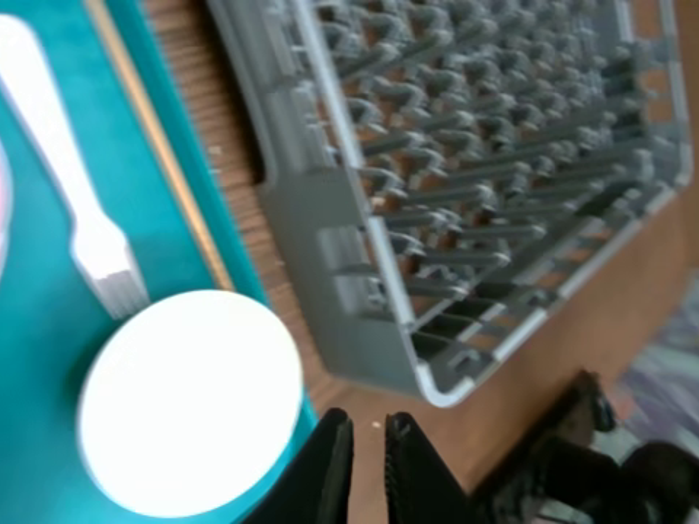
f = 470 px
Out of the spot at (594, 338) and the spot at (628, 373), closest to the camera is the spot at (594, 338).
Of the spot at (283, 415) and the spot at (685, 176), the shallower in depth is the spot at (283, 415).
The spot at (265, 274) appears at a camera distance of 13 inches.
The straight-line distance between the spot at (283, 415) and the spot at (265, 274) is 4 inches.
Between the spot at (0, 368) and the spot at (229, 102), the one that lies farther from the camera is the spot at (229, 102).
The real-world distance between the spot at (685, 176) and the spot at (628, 373) is approximately 23 inches.
